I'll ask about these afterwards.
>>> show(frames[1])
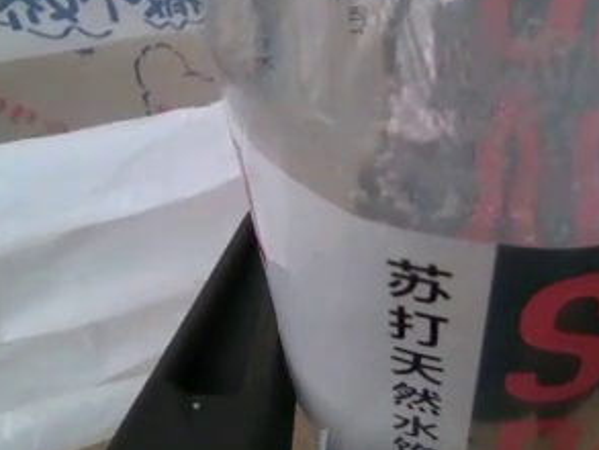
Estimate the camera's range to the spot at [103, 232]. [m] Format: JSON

{"answer_m": 0.186}

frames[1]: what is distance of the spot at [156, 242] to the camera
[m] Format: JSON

{"answer_m": 0.195}

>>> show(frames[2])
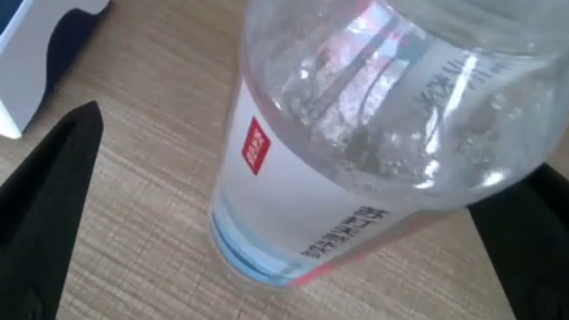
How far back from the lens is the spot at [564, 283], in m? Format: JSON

{"answer_m": 0.085}

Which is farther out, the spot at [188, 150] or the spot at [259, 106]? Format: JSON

{"answer": "spot at [188, 150]"}

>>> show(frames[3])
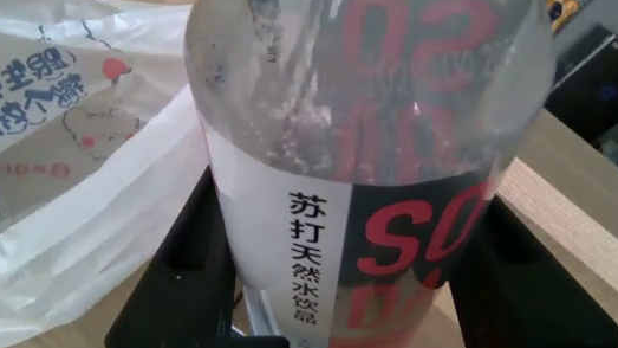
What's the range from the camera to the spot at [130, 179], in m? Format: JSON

{"answer_m": 0.283}

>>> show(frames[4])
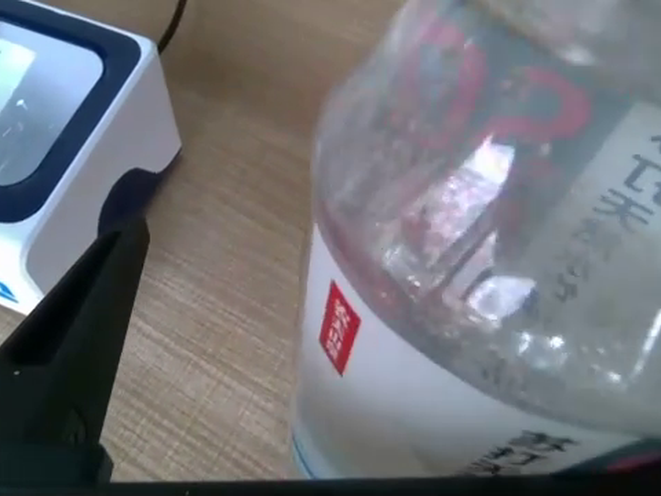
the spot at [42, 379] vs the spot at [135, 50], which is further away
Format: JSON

{"answer": "spot at [135, 50]"}

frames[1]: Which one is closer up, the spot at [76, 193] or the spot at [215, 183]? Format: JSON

{"answer": "spot at [76, 193]"}

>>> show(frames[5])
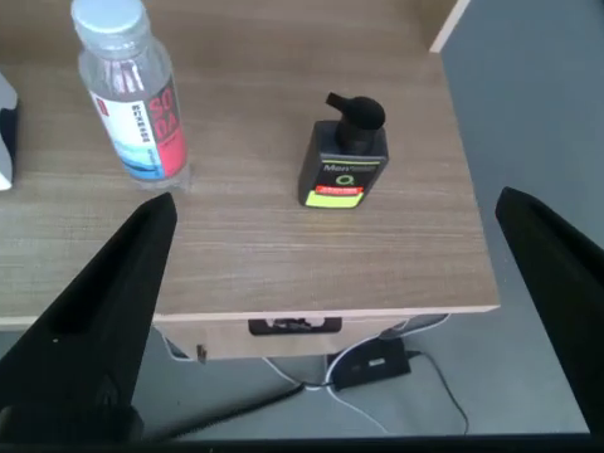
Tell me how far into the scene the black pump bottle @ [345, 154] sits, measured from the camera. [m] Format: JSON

{"answer_m": 0.355}

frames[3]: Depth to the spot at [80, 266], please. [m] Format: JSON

{"answer_m": 0.278}

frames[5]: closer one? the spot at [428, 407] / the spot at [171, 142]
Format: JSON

{"answer": "spot at [171, 142]"}

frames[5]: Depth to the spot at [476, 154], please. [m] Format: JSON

{"answer_m": 1.307}

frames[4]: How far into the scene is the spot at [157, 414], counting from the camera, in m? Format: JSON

{"answer_m": 0.174}

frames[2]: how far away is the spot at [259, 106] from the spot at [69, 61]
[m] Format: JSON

{"answer_m": 0.184}

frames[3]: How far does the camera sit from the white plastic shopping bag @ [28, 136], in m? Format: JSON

{"answer_m": 0.343}

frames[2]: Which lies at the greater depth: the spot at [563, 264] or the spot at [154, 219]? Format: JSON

{"answer": "spot at [154, 219]"}

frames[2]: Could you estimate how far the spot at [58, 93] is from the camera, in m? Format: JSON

{"answer_m": 0.221}

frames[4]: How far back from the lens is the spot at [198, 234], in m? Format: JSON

{"answer_m": 0.215}

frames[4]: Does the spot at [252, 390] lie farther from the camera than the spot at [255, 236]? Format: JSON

{"answer": false}

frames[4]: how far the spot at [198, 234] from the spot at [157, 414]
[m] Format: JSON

{"answer_m": 0.084}

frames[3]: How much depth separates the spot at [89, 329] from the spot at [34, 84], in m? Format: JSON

{"answer_m": 0.048}

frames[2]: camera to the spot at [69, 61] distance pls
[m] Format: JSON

{"answer_m": 0.226}

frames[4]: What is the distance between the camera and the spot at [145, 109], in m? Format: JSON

{"answer_m": 0.201}

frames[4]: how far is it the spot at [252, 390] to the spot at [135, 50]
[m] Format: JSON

{"answer_m": 0.160}

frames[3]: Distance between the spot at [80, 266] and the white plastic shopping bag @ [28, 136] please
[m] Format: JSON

{"answer_m": 0.151}

